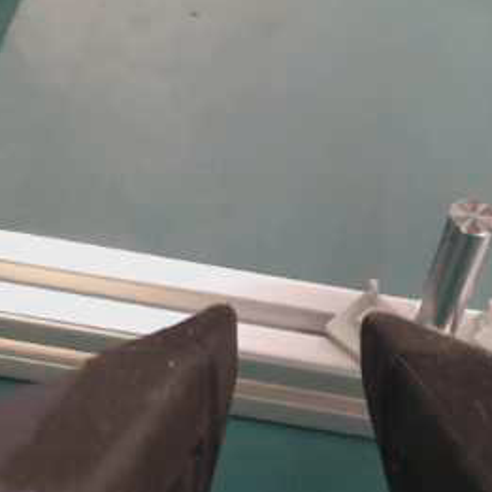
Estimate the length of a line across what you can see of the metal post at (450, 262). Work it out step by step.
Real size ≈ 1.2 cm
Edges: (435, 257), (479, 272)
Apparent size = √((479 − 435)² + (272 − 257)²) = 46 px
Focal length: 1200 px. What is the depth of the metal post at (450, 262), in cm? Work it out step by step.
Depth = focal length × real size ÷ apparent size = 1200 × 1.2 ÷ 46 = 31.3 cm
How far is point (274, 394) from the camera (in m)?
0.33
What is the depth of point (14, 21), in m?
0.44
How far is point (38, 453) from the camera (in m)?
0.09
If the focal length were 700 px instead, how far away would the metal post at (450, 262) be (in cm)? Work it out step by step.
Depth = focal length × real size ÷ apparent size = 700 × 1.2 ÷ 46 = 18.3 cm
